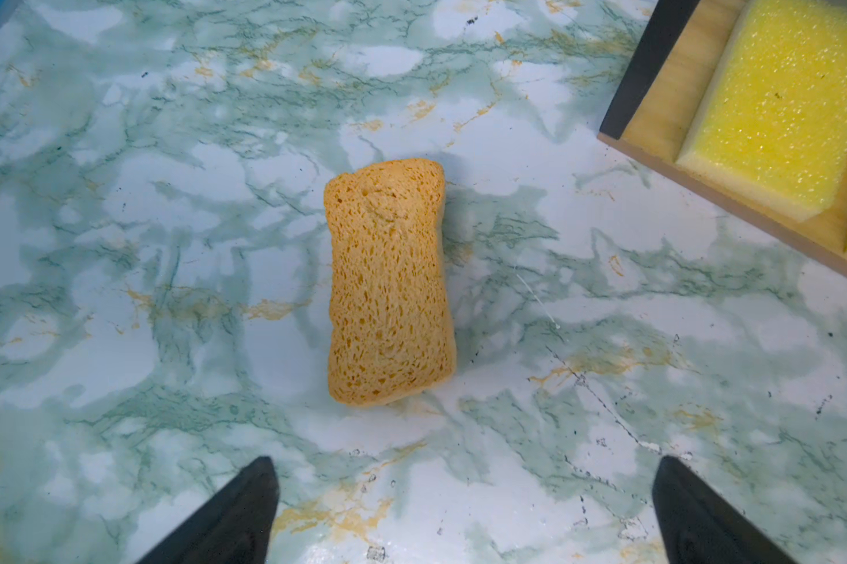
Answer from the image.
Input: If a robot told to pick up whichever of the yellow sponge at pixel (770, 141) or the tan sponge at pixel (394, 353) is on the left grabbed the wrong one, which did it grab?
[A] the tan sponge
[B] the yellow sponge
Output: B
Input: Does nudging the yellow sponge at pixel (770, 141) toward the right edge of the picture mean closing in on the tan sponge at pixel (394, 353) sideways?
[A] yes
[B] no
Output: B
Input: In pixel coordinates where y counts downward from the top row, which of the yellow sponge at pixel (770, 141) or the tan sponge at pixel (394, 353) has the larger y value?
[A] the tan sponge
[B] the yellow sponge
Output: A
